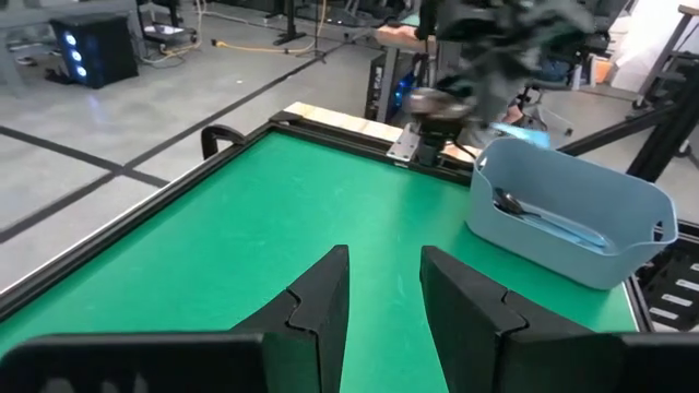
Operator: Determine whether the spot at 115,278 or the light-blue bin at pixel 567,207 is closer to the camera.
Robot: spot at 115,278
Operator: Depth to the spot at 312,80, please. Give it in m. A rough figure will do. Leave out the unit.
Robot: 3.34
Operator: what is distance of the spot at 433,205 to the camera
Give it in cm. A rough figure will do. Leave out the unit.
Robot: 65
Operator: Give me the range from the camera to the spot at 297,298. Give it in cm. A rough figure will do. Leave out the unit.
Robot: 7
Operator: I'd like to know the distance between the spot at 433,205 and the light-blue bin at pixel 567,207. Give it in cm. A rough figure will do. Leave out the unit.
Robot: 24
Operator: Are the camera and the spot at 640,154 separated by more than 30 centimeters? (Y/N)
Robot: Y
